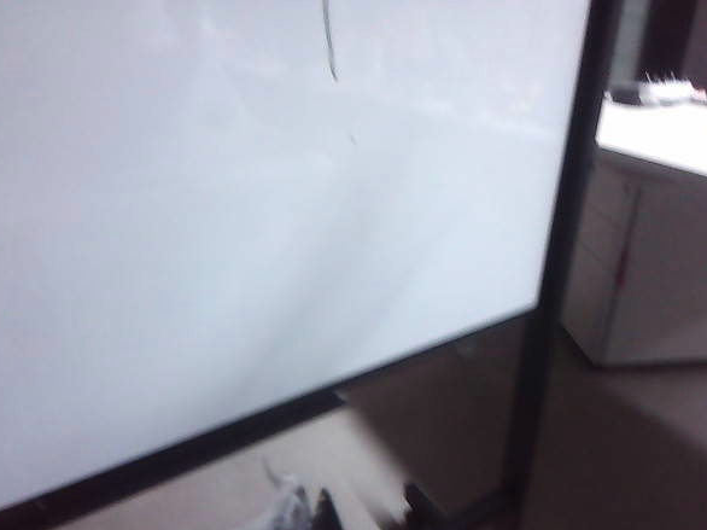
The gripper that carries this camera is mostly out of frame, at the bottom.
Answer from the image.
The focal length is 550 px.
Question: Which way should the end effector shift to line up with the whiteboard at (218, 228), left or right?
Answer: That's left.

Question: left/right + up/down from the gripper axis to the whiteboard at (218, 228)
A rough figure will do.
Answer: The gripper should go 11 centimetres left and 9 centimetres down.

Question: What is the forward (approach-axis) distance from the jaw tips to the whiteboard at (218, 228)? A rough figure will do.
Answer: About 33 centimetres, forward only.

